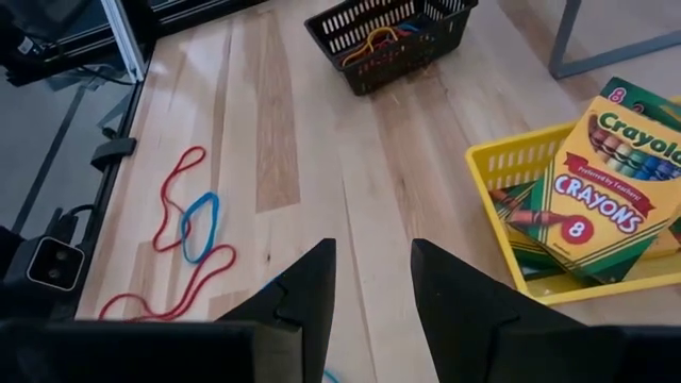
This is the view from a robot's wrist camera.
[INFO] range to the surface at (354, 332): 0.25 metres
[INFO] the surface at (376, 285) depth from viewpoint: 0.27 metres
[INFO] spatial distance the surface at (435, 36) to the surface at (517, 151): 0.17 metres
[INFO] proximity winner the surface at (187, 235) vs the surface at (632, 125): the surface at (632, 125)
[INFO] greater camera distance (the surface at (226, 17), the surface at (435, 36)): the surface at (226, 17)
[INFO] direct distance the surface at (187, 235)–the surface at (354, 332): 0.19 metres
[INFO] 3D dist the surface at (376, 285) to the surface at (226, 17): 0.52 metres
